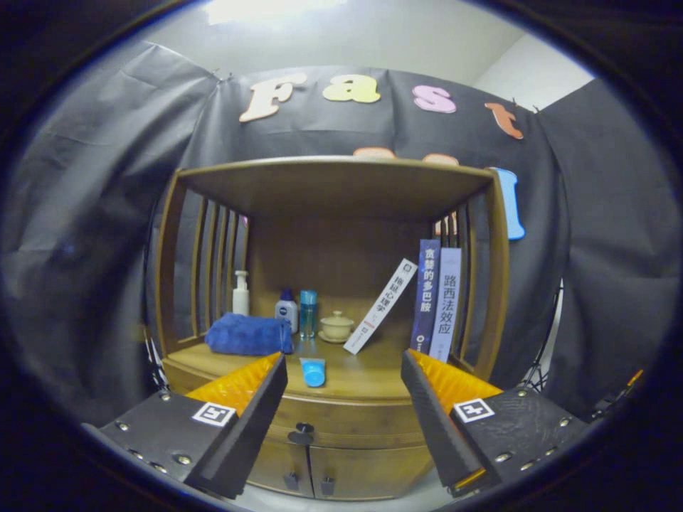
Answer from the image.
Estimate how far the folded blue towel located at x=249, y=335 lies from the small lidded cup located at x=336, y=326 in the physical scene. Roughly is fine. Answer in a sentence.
Between the small lidded cup located at x=336, y=326 and the folded blue towel located at x=249, y=335, the distance is 21 centimeters.

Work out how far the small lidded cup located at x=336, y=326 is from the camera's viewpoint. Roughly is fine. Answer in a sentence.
In this image, the depth of the small lidded cup located at x=336, y=326 is roughly 53 centimeters.

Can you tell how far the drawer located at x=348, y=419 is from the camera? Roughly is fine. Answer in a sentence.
Along the camera's viewing axis, the drawer located at x=348, y=419 is 24 centimeters out.

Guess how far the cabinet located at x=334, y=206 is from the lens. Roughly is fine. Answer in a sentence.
Along the camera's viewing axis, the cabinet located at x=334, y=206 is 58 centimeters out.

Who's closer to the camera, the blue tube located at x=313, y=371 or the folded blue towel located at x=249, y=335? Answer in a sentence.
Between the blue tube located at x=313, y=371 and the folded blue towel located at x=249, y=335, the lens is nearest to the blue tube.

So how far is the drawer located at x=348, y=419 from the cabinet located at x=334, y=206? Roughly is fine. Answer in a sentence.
The direct distance between the drawer located at x=348, y=419 and the cabinet located at x=334, y=206 works out to 53 centimeters.

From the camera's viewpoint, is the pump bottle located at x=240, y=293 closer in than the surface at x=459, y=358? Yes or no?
no

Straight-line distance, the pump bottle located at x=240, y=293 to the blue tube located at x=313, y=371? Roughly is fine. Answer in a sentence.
The estimated distance from the blue tube located at x=313, y=371 to the pump bottle located at x=240, y=293 is 37 centimeters.

